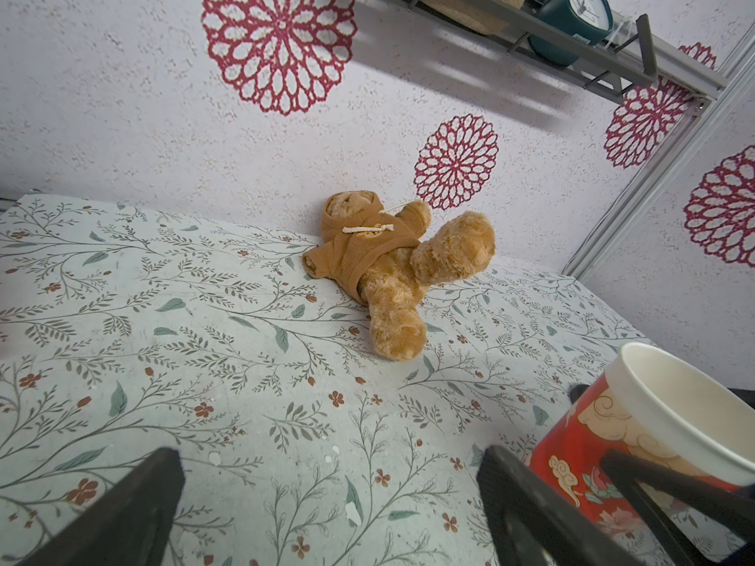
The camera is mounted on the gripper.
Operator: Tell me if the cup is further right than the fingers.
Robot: Yep.
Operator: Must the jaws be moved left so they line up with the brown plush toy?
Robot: Nope.
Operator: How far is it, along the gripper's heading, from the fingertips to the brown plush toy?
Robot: 325 mm.
